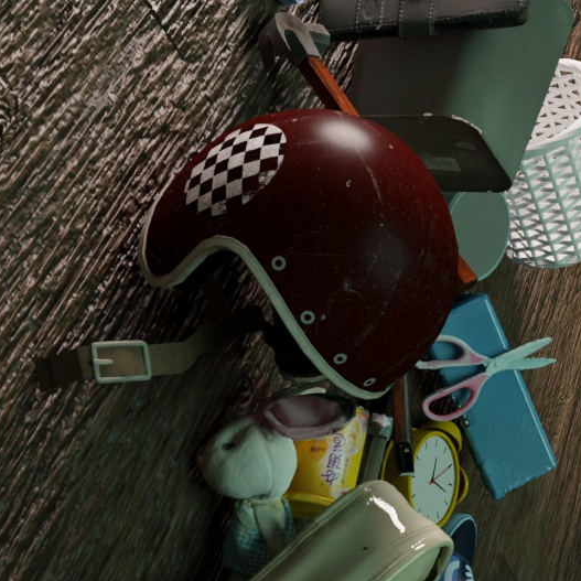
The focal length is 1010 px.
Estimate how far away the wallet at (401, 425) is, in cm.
105.1
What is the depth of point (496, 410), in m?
1.158
